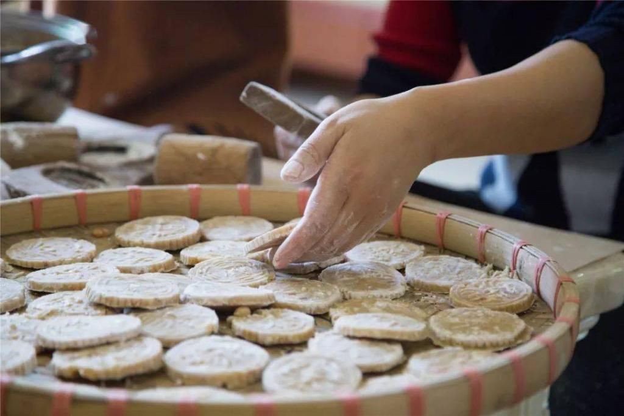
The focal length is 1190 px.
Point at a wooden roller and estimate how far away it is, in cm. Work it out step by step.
Position in the image: (207, 159)
Edges: (155, 159), (261, 161)
Size in the image = √((261 − 155)² + (161 − 159)²) = 106 px
True size ≈ 9.4 cm
Depth = focal length × true size / size in the image = 1190 × 9.4 / 106 = 105.5 cm
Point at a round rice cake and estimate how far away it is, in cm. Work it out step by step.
Position in the image: (109, 360)
Edges: (51, 367), (161, 354)
Size in the image = √((161 − 51)² + (367 − 354)²) = 111 px
True size ≈ 6.4 cm
Depth = focal length × true size / size in the image = 1190 × 6.4 / 111 = 68.6 cm
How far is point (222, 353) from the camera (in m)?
0.71
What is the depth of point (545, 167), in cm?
123.4
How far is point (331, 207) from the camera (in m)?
0.80
